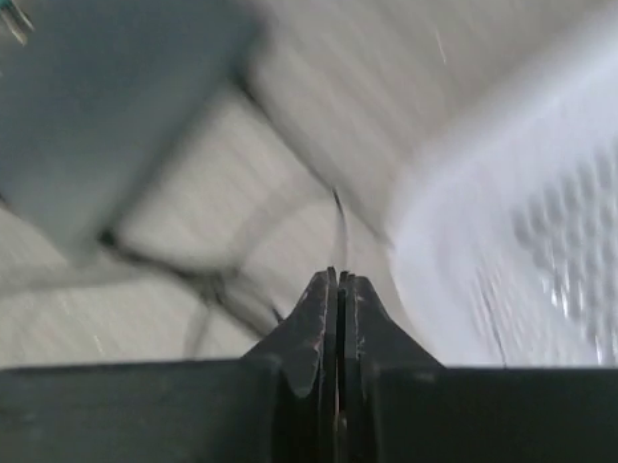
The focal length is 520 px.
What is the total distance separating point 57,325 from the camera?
336mm

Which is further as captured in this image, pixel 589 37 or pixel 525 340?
pixel 525 340

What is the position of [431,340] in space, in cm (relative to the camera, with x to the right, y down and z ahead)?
(6.7, 5.9, 27.9)

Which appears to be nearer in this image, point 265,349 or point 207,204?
point 265,349

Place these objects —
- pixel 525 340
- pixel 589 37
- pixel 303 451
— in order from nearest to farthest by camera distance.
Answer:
pixel 303 451
pixel 589 37
pixel 525 340

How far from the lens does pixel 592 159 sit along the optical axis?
24.7cm

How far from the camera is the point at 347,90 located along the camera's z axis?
0.27 metres

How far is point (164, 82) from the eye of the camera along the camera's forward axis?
0.27 metres

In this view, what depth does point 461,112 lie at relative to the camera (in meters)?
0.26

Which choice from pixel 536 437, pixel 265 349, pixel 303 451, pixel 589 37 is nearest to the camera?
pixel 536 437

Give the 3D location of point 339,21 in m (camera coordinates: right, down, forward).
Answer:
(0.016, -0.110, 0.269)

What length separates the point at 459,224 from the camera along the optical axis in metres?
0.27

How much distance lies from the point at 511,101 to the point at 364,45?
0.08 meters

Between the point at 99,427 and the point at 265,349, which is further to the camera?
the point at 265,349

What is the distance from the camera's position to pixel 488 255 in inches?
10.46

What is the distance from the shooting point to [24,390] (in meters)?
0.04

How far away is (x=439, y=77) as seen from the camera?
0.26 meters

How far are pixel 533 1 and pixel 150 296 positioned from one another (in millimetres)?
264

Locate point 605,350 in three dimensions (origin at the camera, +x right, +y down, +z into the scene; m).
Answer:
(0.153, 0.062, 0.257)

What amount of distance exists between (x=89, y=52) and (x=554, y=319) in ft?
0.91

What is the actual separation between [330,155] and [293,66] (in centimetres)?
5.1

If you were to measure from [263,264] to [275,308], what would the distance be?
0.085 ft

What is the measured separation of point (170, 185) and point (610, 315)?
0.25m
